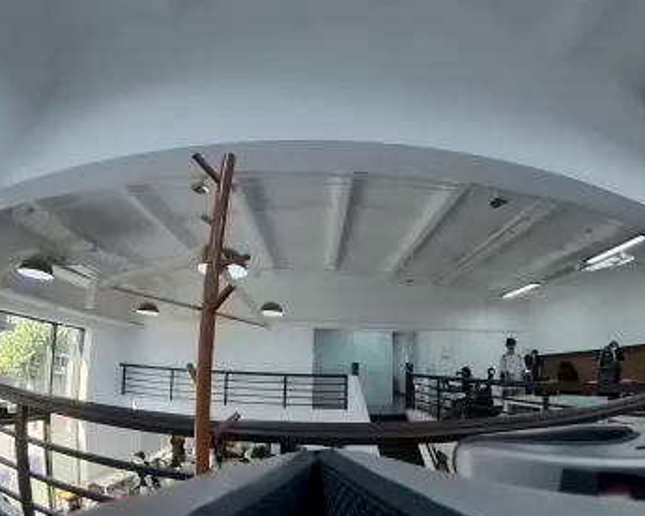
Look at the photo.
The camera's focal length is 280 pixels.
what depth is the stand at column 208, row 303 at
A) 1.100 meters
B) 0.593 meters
B)

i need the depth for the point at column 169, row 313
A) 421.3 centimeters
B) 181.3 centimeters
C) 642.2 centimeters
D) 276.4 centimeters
C)

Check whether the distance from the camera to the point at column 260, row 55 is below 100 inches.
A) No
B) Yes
B)

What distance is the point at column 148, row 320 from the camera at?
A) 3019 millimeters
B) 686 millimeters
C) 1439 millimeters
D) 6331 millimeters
D)

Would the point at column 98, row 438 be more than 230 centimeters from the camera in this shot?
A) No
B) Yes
B)

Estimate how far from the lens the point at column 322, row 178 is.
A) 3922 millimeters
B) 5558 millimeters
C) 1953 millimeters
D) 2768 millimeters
A)

